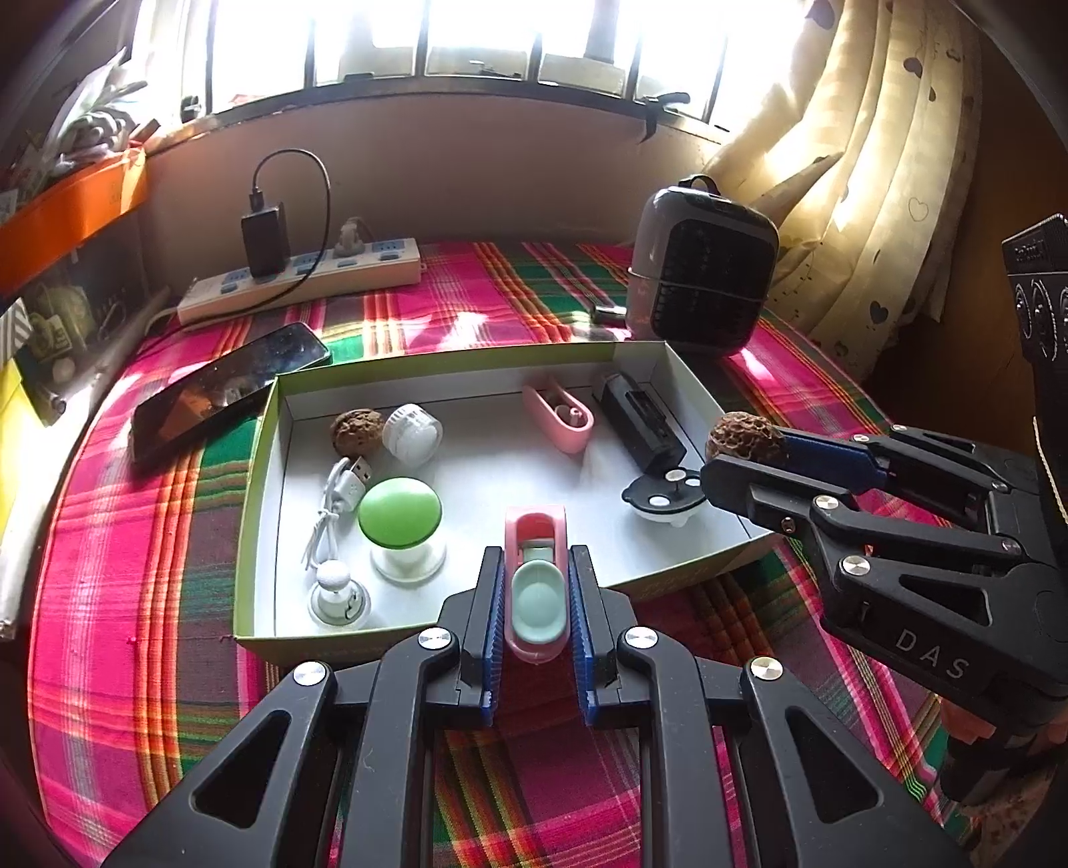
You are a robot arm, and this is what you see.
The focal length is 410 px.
Q1. The white cap located at x=413, y=432 — how wide is it in reality?
(a) 1.2 in
(b) 2.0 in
A1. a

Q2. Of the white power strip and the black phone located at x=220, y=393, which has the smaller depth?
(a) the white power strip
(b) the black phone
A2. b

